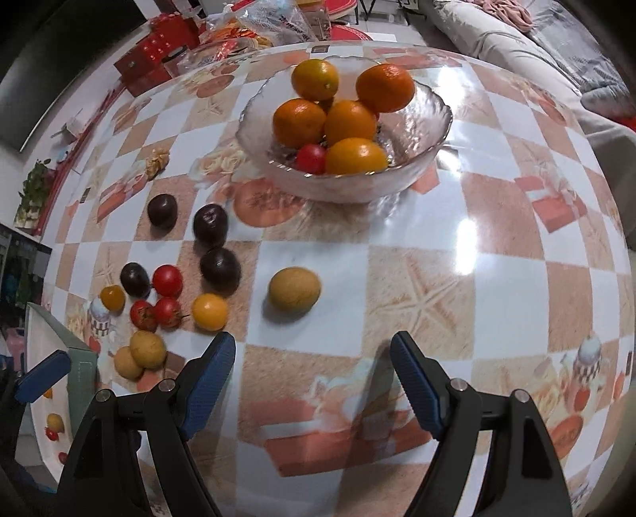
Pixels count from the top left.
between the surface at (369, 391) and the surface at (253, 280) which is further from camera The more distant is the surface at (253, 280).
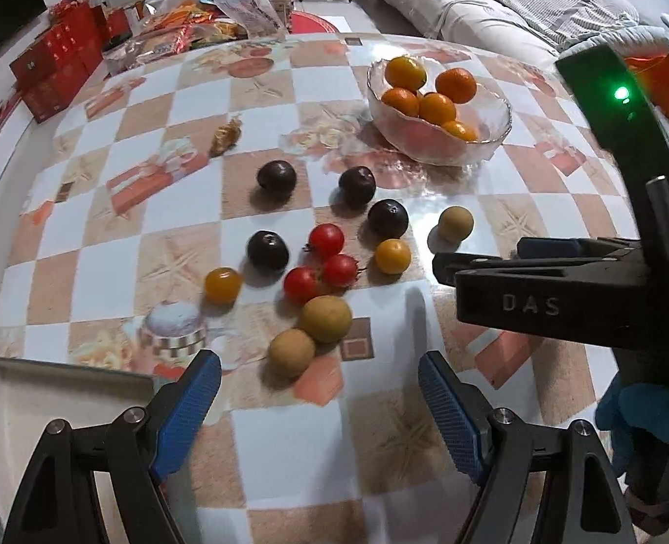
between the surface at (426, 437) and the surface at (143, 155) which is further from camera The more distant is the surface at (143, 155).
